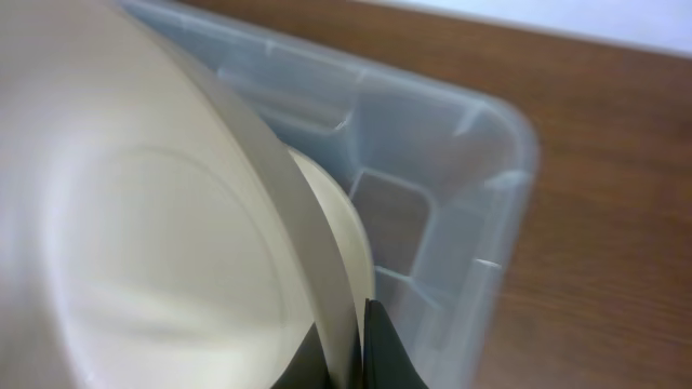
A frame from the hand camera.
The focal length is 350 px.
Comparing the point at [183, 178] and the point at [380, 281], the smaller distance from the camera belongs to the point at [183, 178].
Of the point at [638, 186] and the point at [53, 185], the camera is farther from the point at [638, 186].
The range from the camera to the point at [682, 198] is 28 centimeters.
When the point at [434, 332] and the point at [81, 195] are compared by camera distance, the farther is the point at [434, 332].
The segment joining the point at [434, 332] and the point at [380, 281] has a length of 6 centimeters.
